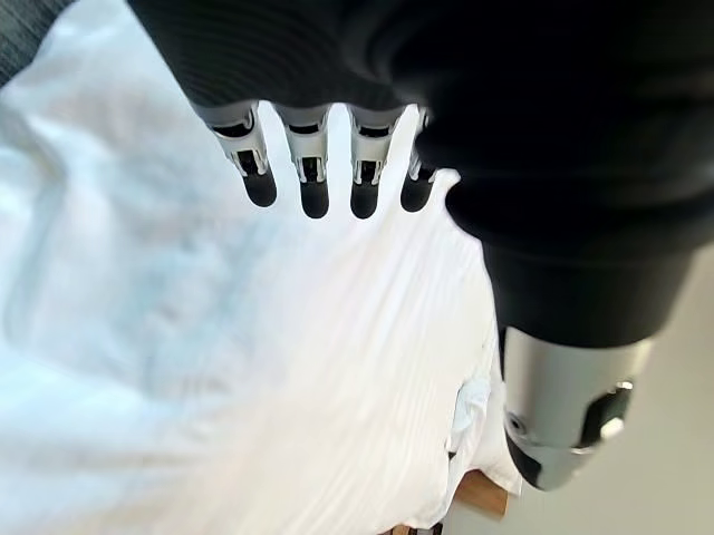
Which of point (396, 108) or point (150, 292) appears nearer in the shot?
point (396, 108)

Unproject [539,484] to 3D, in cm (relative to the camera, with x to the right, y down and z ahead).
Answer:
(5.5, 6.3, 11.1)

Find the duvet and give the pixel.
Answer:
(223, 368)

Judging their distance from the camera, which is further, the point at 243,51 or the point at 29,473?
the point at 29,473

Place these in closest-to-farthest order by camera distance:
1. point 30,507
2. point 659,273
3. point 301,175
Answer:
1. point 659,273
2. point 301,175
3. point 30,507

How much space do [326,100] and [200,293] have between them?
176mm

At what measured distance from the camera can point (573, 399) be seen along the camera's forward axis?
7.8cm

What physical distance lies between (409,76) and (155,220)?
226mm

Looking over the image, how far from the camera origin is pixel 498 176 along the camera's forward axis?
6.2 cm

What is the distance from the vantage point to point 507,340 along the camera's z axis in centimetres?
8.7

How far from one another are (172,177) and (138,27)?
4.94 inches

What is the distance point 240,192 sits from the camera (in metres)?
0.241

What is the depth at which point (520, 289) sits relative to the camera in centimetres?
7.5

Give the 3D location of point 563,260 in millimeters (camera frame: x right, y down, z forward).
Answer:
(37, -5, 65)

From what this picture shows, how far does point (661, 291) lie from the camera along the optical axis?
6.7 centimetres

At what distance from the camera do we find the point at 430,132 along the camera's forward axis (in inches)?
2.63

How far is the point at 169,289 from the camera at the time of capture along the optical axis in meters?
0.217

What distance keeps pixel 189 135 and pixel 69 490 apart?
0.235m
